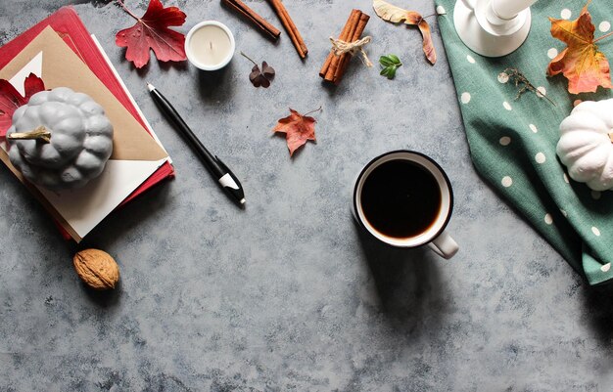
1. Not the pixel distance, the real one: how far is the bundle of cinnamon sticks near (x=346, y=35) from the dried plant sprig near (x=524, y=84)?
16.9cm
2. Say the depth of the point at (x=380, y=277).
80.7cm
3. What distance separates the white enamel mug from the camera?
74.5cm
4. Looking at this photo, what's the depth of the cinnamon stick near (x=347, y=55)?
79.5cm
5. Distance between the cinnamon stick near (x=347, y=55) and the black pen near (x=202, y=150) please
15.8cm
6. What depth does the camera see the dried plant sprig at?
79.7cm
